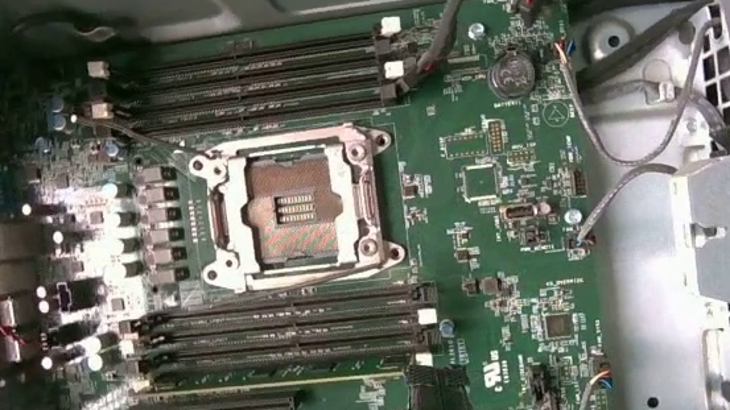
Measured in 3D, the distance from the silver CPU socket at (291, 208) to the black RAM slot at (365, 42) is 89 mm.
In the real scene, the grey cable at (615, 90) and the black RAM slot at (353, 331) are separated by 180 mm, point to point.
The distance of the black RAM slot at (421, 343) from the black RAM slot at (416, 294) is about 23 mm.
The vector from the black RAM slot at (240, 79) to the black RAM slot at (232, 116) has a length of 19 mm.
